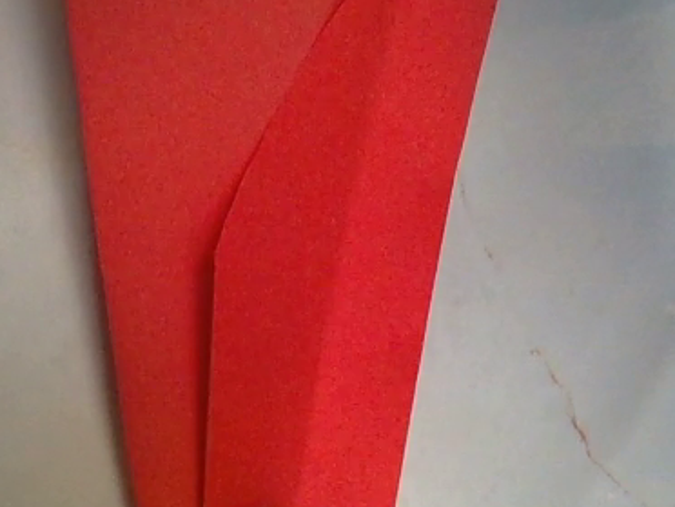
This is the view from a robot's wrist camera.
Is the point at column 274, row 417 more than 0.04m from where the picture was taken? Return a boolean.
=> true
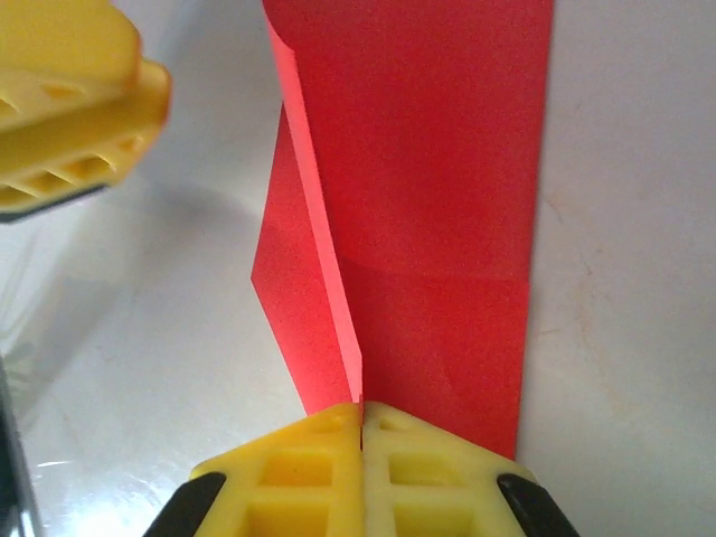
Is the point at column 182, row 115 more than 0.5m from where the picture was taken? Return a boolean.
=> false
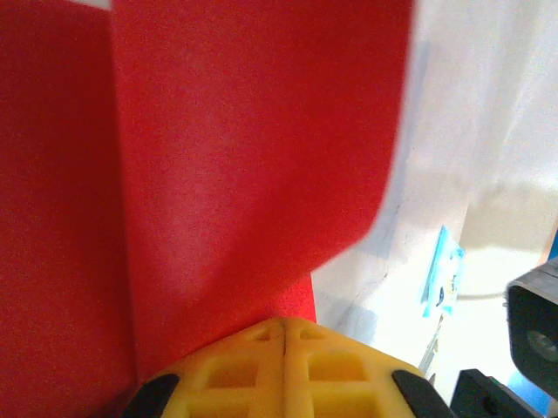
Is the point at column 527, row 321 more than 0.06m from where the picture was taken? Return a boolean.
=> true
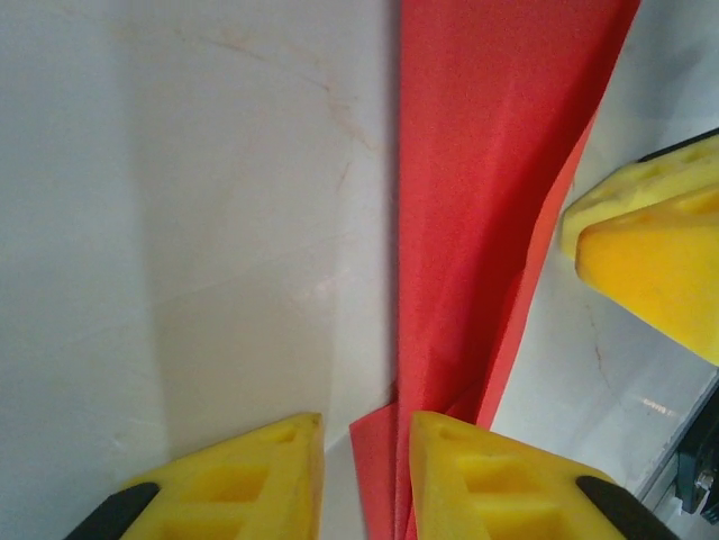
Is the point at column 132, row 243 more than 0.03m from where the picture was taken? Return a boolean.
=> true
